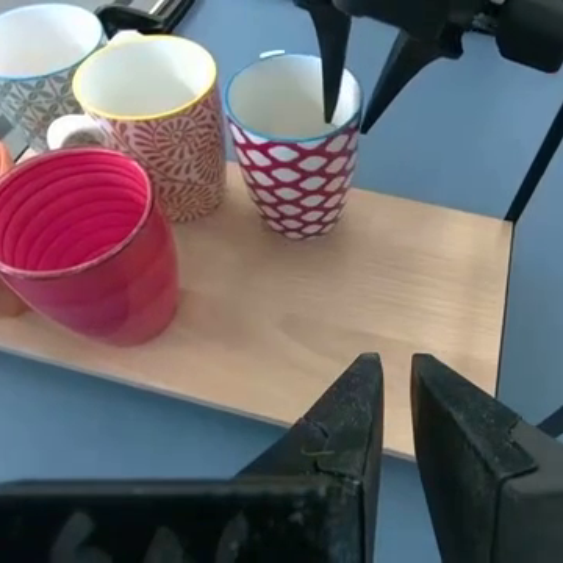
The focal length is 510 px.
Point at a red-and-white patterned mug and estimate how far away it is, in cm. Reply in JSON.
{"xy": [144, 80], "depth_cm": 33.3}
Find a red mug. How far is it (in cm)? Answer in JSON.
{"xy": [71, 229], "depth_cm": 29.7}
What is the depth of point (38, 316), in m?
0.337
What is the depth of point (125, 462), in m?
0.336
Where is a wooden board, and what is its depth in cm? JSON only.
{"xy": [387, 288], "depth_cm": 36.0}
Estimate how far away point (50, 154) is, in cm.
27.0
